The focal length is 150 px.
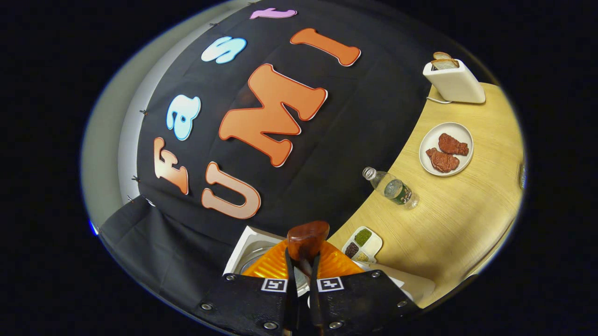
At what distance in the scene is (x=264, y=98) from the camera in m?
0.457

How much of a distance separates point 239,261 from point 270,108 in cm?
50.9

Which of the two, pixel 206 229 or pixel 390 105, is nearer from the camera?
pixel 390 105

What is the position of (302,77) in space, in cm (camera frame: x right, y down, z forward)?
(0.2, -37.4, 42.9)

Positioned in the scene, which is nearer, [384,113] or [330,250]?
[330,250]

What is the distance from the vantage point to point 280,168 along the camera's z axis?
22.20 inches

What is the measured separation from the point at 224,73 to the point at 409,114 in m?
0.786

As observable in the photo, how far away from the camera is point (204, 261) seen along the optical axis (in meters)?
0.644

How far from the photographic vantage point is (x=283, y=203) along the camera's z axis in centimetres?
62.6

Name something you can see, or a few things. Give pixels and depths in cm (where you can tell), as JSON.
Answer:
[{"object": "toaster", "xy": [455, 81]}, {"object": "spoon handle", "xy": [307, 239], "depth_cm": 9.0}, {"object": "counter", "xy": [448, 220]}, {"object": "water bottle", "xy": [392, 188]}, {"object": "small spice dish", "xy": [362, 243], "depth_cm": 43.6}]

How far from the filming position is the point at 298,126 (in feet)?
1.639

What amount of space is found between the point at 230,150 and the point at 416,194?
2.180 ft

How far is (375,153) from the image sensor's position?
21.17 inches

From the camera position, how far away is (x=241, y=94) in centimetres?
44.7

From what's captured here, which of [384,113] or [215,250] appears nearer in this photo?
[384,113]

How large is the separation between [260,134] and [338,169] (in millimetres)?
329

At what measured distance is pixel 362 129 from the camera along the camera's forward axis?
50.2 cm

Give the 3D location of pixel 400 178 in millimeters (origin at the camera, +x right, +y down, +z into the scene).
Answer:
(358, 28, 456)
